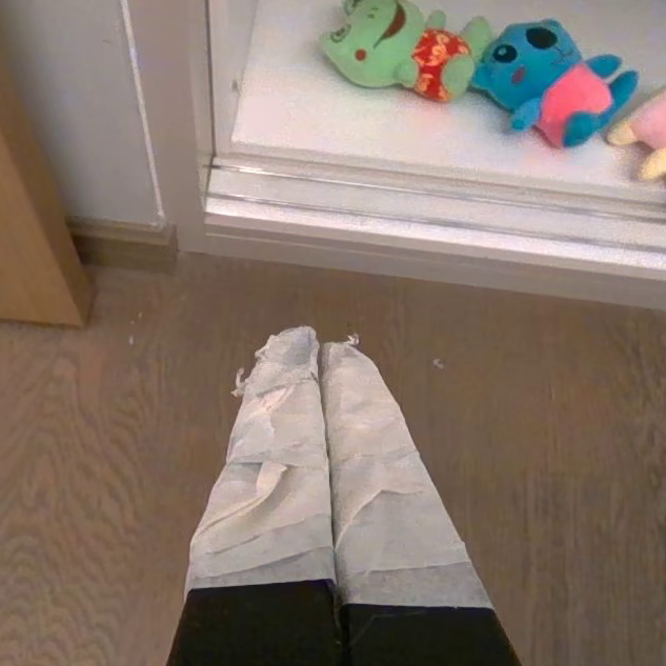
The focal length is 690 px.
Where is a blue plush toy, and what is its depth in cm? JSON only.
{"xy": [538, 77], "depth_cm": 80.4}
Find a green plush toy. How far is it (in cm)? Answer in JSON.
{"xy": [388, 47], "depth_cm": 82.2}
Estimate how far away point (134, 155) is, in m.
0.708
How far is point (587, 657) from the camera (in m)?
0.693
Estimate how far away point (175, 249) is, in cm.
86.1
